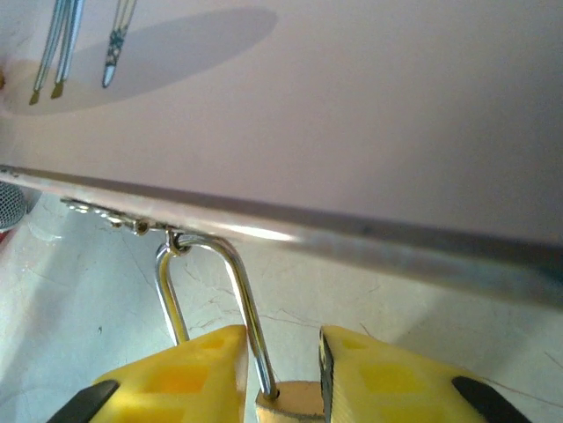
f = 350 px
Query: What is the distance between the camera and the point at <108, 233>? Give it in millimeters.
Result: 220
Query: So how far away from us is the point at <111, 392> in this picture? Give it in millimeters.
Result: 61
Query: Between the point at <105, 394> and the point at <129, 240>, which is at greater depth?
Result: point at <129, 240>
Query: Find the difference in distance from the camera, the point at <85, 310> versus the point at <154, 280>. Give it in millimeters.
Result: 40
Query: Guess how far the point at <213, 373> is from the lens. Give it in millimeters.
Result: 68
